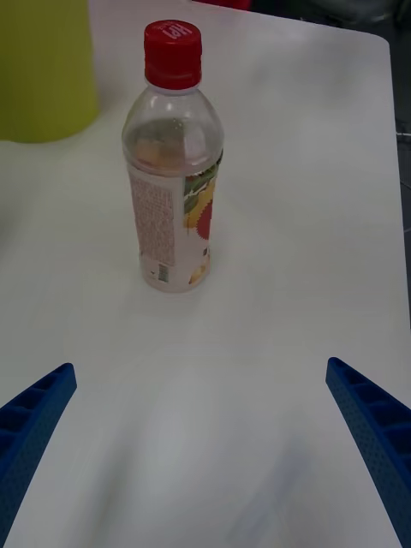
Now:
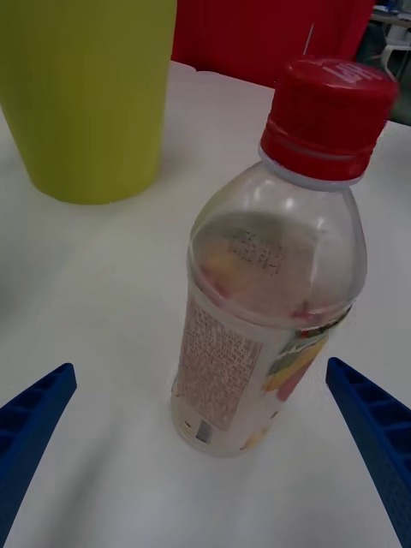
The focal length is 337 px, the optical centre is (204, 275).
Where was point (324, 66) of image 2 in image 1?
[163, 29]
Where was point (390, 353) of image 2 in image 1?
[293, 216]
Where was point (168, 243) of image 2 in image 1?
[119, 163]
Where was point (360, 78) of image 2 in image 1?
[180, 34]
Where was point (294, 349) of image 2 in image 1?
[192, 192]
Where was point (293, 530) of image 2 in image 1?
[227, 322]
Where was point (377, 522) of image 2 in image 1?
[278, 310]
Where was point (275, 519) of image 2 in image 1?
[216, 319]
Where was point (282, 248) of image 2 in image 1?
[168, 131]
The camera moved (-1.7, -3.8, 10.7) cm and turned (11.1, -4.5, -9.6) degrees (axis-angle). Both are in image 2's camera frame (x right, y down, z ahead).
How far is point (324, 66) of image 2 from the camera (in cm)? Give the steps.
Same point in image 1: (163, 29)
Lens distortion: small
With the camera's turn undone = (163, 29) rotated by (-11.1, 4.5, 9.6) degrees = (224, 117)
Parallax in x = 224 - 324 = -100 px
Pixels from centre = 224 - 204 = 20 px
Depth = (focal length * move right - pixels from centre * move ahead) / parallax = (337 * (-1.7) - 20 * 10.7) / (-100) = (-572.9 - 214) / (-100) = -786.9 / (-100) = 7.9 cm
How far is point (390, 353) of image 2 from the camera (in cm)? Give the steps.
Same point in image 1: (293, 216)
Lens distortion: small
With the camera's turn undone = (293, 216) rotated by (-11.1, 4.5, 9.6) degrees = (324, 299)
Parallax in x = 324 - 390 = -66 px
Pixels from centre = 324 - 204 = 120 px
Depth = (focal length * move right - pixels from centre * move ahead) / parallax = (337 * (-1.7) - 120 * 10.7) / (-66) = (-572.9 - 1284) / (-66) = -1856.9 / (-66) = 28.1 cm
